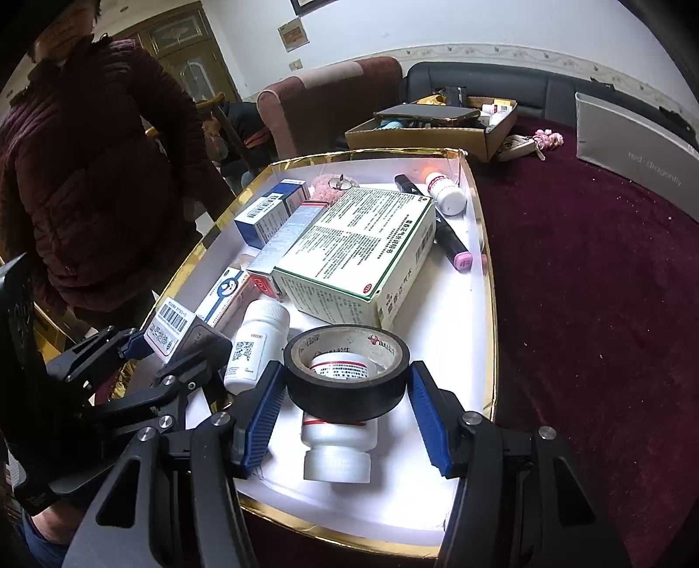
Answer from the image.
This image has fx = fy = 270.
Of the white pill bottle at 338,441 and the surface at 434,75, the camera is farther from the surface at 434,75.
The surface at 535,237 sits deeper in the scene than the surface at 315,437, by 0.084 m.
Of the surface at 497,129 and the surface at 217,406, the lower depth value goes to the surface at 217,406.
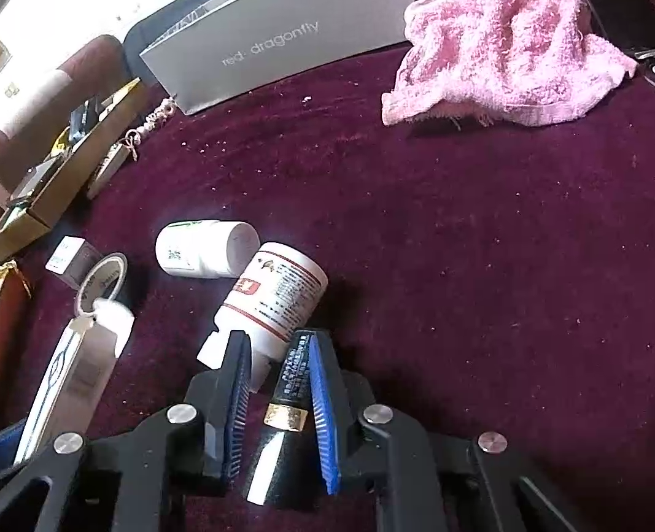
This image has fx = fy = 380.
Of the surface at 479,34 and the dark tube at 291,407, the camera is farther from the surface at 479,34.
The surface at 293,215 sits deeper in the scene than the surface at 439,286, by 0.064 m.
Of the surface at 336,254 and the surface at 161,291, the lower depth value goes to the surface at 336,254.
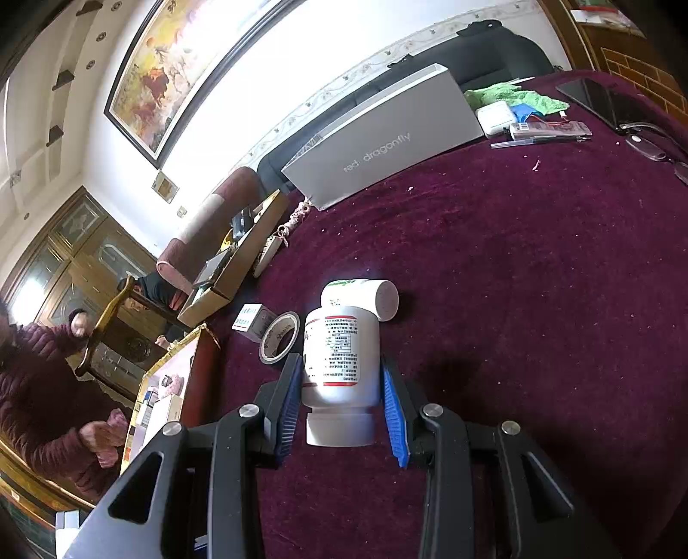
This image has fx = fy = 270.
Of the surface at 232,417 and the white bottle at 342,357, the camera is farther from the white bottle at 342,357.
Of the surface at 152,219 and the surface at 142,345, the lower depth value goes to the surface at 142,345.
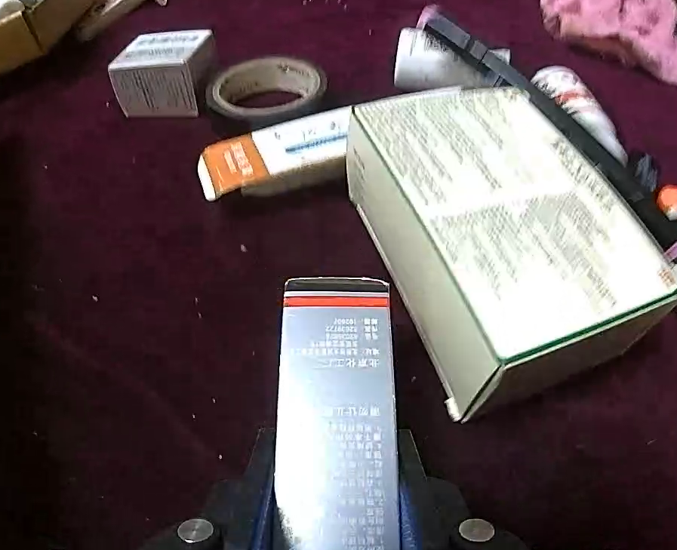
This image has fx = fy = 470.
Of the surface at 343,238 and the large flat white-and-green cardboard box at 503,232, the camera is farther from the surface at 343,238.
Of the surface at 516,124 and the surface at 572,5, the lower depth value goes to the surface at 516,124.
